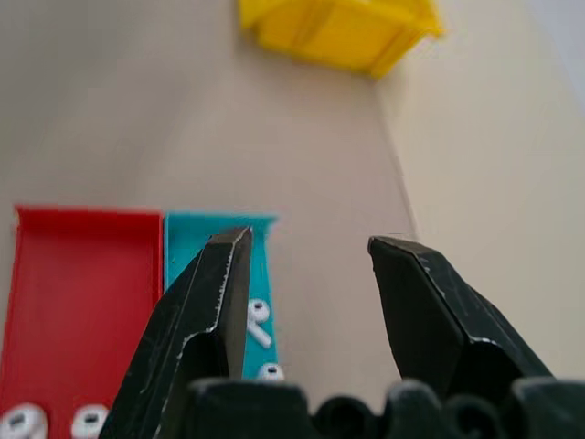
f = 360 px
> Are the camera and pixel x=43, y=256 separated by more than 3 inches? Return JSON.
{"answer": true}
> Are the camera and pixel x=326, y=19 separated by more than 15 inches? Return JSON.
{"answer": false}
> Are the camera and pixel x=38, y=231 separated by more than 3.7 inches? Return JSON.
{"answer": true}
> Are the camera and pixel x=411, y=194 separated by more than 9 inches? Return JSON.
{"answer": true}
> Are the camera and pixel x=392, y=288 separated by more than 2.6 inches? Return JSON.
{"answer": true}
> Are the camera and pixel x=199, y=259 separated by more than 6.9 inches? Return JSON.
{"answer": false}
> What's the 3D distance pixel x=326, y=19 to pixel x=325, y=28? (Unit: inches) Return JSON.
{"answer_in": 0.4}
